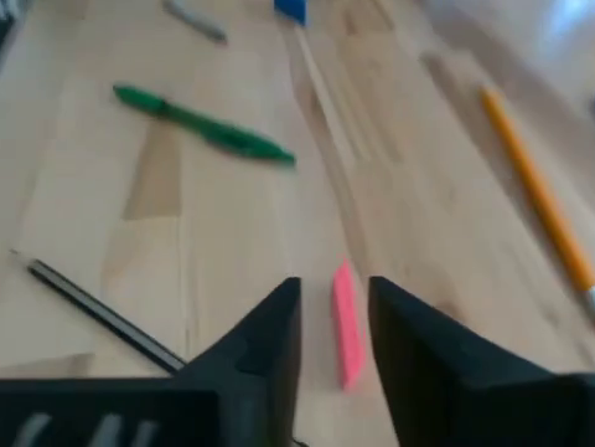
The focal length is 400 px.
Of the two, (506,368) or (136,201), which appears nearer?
(506,368)

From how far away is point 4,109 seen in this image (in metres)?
0.27

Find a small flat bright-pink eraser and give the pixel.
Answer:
(345, 338)

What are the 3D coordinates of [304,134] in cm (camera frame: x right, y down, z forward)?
(0.4, -5.6, 25.4)

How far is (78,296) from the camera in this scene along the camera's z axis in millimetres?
185

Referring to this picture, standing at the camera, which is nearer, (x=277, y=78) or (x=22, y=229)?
(x=22, y=229)

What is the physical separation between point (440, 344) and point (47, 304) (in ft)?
0.59

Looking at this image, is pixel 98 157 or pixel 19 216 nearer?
pixel 19 216

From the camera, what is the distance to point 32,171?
0.23 meters

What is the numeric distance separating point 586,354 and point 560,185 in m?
0.10

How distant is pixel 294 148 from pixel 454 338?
190 mm

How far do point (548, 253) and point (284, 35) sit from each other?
0.825ft

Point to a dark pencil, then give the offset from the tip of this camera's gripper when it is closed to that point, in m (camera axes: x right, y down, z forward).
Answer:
(101, 316), offset (-0.099, 0.022, 0.070)

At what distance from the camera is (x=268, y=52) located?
12.23 inches

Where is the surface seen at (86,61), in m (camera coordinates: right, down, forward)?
(-0.158, -0.121, 0.301)

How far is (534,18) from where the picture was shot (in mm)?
352

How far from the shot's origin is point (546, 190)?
222 mm

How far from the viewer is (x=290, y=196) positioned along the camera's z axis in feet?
0.73

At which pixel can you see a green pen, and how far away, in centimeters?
(202, 122), 25.0 centimeters

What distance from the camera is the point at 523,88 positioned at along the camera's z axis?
0.945ft
